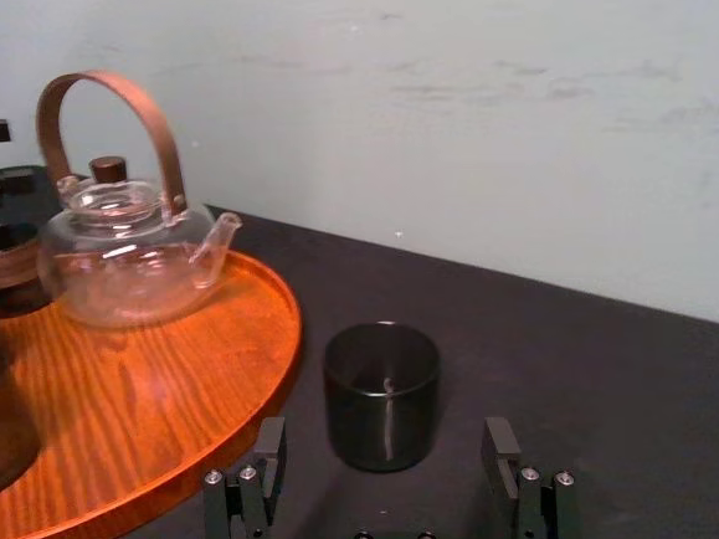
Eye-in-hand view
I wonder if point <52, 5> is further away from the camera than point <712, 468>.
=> yes
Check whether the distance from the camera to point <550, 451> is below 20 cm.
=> no
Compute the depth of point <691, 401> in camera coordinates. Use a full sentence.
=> From the lens, point <691, 401> is about 32 cm away.
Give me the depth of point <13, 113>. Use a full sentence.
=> From the look of it, point <13, 113> is 85 cm from the camera.
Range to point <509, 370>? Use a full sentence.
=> The depth of point <509, 370> is 36 cm.
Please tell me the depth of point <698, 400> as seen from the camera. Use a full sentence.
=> The distance between the lens and point <698, 400> is 32 cm.
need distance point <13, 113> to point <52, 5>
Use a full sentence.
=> distance from point <13, 113> to point <52, 5> is roughly 26 cm
